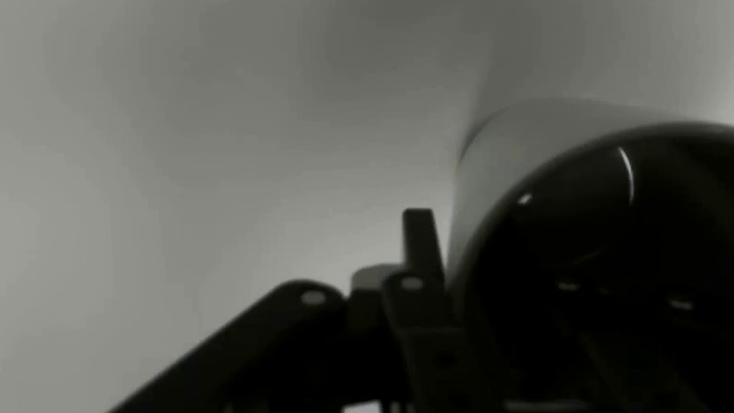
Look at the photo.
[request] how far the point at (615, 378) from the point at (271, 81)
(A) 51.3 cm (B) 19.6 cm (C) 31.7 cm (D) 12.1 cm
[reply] B
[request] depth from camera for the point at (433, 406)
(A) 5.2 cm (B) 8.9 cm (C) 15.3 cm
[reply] B
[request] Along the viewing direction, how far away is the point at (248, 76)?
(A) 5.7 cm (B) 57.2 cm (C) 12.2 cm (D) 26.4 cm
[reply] D
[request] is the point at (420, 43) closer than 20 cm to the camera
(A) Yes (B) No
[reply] B
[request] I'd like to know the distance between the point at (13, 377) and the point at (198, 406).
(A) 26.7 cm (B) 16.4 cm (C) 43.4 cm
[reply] A
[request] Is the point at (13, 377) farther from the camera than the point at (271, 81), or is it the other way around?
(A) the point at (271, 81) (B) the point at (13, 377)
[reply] B
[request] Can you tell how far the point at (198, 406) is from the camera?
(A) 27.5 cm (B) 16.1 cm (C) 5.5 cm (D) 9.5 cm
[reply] D
